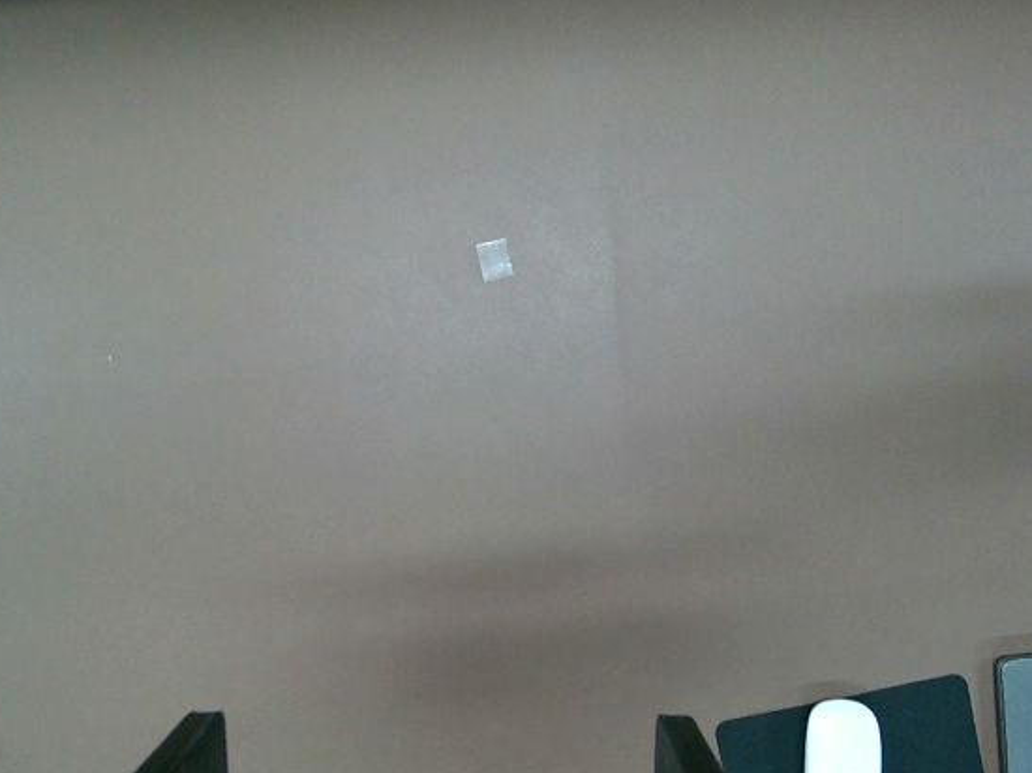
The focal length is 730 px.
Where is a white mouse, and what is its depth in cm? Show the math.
Position in the image: (843, 757)
Edges: (805, 766), (880, 766)
Size in pixels = 880 - 805 = 75 px
True size ~ 5.9 cm
Depth = focal length * true size / size in pixels = 730 * 5.9 / 75 = 57.4 cm
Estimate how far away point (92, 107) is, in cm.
56.7
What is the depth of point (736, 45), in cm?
53.8
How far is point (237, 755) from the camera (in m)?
0.632
